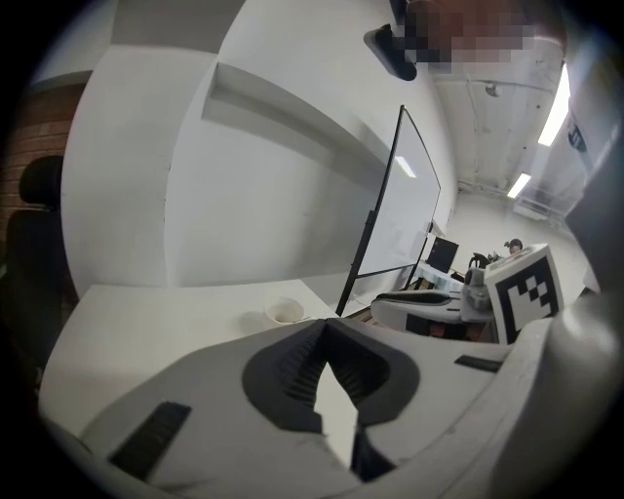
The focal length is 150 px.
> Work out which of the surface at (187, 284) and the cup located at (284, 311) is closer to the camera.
The cup located at (284, 311).
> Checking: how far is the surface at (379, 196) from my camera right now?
23.4 in.
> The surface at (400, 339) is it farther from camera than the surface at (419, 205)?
Nope.
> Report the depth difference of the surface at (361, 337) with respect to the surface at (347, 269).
-42.5 in.
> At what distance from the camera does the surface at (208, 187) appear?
18.0 in.
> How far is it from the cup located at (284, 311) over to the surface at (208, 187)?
20.4 in.
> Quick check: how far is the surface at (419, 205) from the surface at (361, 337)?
46.1 in.
